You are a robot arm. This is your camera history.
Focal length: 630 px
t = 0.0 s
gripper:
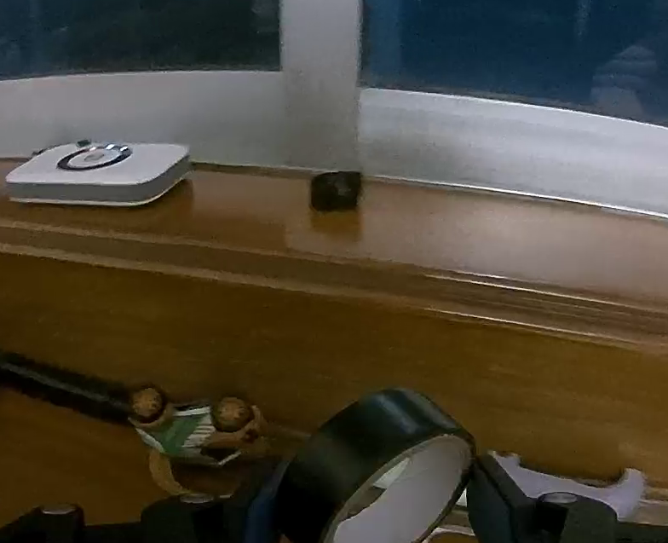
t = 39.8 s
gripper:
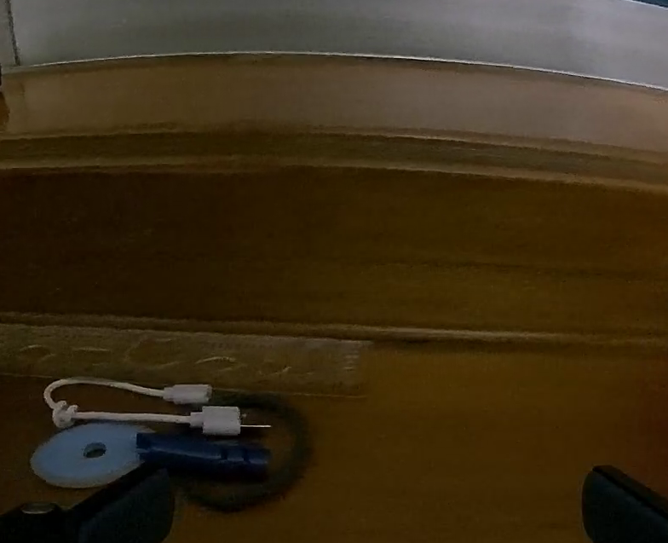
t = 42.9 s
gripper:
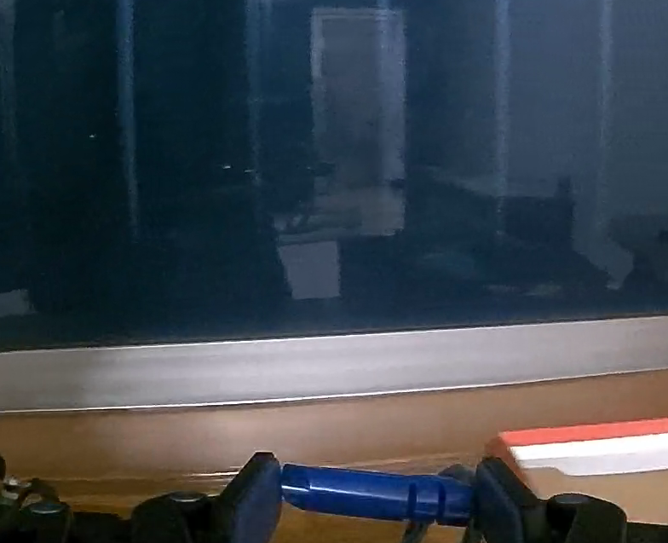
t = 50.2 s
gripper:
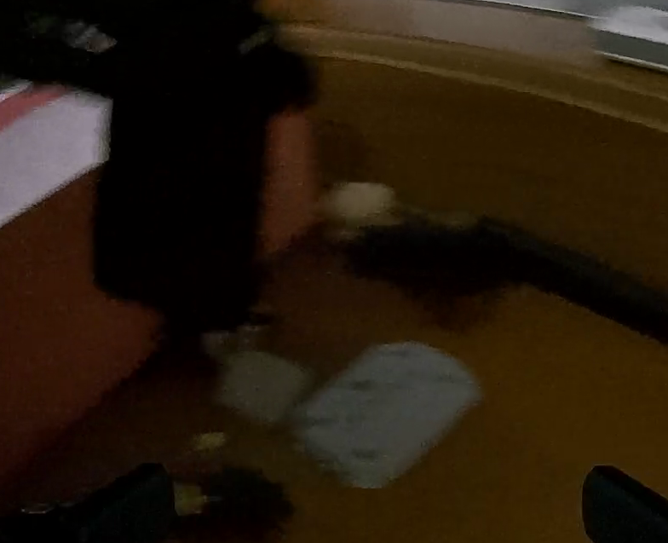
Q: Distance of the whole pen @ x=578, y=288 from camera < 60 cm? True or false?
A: true
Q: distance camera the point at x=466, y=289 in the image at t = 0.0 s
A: 24.3 cm
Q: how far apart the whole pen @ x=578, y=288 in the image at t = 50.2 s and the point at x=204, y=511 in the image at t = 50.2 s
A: 17.7 cm
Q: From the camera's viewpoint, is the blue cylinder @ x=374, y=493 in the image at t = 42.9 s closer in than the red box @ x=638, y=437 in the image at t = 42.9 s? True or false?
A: true
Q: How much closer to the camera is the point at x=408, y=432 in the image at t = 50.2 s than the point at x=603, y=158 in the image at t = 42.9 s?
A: 24.3 cm
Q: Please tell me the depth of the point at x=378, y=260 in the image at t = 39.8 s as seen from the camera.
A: 25.7 cm
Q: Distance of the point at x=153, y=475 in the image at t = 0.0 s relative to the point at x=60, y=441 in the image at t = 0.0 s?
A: 6.5 cm
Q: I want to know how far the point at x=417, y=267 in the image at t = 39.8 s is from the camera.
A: 25.8 cm
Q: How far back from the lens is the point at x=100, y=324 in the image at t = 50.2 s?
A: 23.9 cm
